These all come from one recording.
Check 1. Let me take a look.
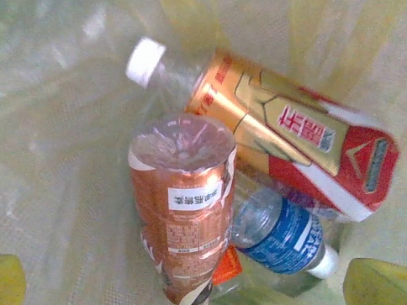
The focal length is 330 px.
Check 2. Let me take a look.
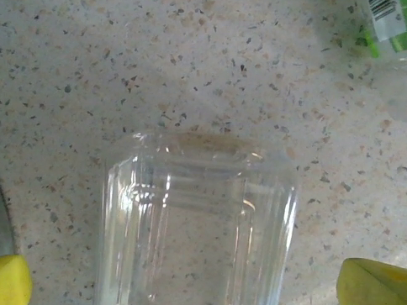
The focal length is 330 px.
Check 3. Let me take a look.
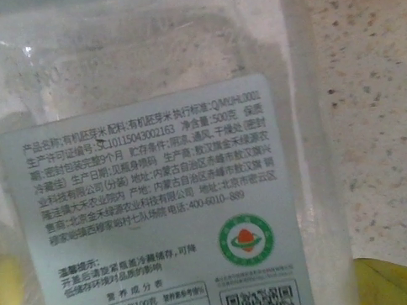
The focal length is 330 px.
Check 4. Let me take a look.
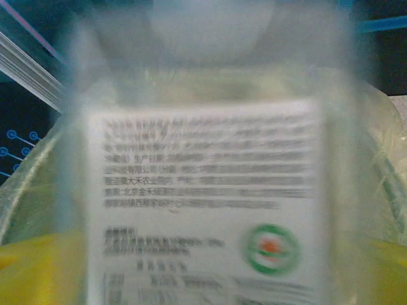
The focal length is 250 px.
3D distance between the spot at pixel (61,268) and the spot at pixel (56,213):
5.4 inches
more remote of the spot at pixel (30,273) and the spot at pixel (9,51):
the spot at pixel (9,51)
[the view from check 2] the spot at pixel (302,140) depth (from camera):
5.3 inches
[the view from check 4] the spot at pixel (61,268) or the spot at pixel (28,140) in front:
the spot at pixel (61,268)
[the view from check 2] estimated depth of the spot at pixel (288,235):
5.6 inches
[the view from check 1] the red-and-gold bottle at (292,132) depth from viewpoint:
7.9 inches
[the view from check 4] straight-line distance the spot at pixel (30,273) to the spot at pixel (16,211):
6.1 inches
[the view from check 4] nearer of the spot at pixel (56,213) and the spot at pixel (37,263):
the spot at pixel (37,263)
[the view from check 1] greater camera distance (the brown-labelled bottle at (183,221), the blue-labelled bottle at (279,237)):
the blue-labelled bottle
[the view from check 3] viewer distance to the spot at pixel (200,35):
4.8 inches
